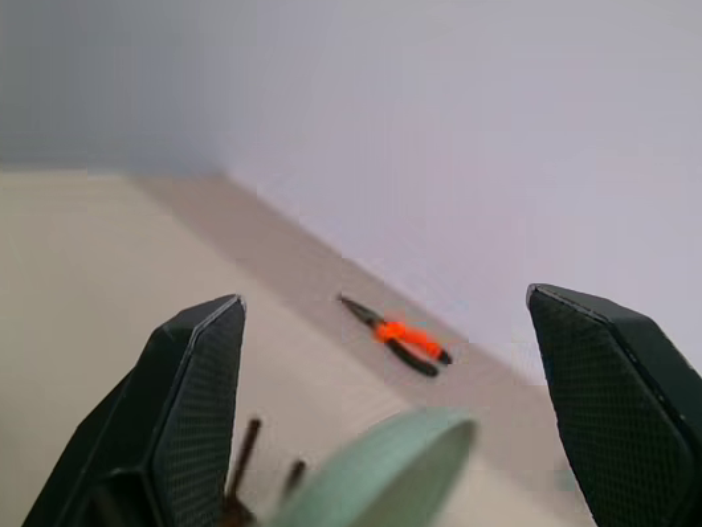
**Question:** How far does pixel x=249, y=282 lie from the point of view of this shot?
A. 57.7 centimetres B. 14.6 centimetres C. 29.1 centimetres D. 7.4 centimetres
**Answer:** A

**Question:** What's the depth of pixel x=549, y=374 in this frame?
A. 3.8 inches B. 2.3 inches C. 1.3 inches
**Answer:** A

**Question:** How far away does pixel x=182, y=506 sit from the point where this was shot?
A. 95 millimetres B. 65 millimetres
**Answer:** B

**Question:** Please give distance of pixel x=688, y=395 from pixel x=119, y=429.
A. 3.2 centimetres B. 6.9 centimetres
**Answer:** B

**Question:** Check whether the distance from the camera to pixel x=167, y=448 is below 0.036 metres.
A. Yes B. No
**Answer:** B

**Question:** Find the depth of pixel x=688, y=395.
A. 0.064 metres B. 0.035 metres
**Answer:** A

